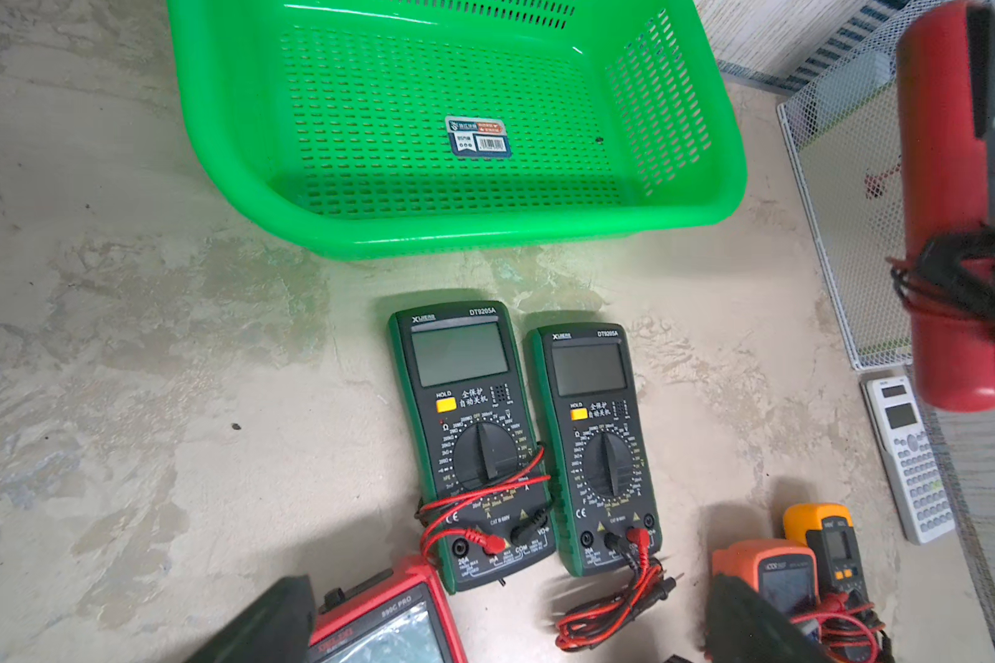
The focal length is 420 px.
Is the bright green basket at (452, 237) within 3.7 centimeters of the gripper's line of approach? nope
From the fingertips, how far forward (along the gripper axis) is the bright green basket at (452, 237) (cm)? approx. 16.7 centimeters
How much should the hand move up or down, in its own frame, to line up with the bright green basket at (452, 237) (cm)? 4.2 centimeters up
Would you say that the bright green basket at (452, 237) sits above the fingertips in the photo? yep
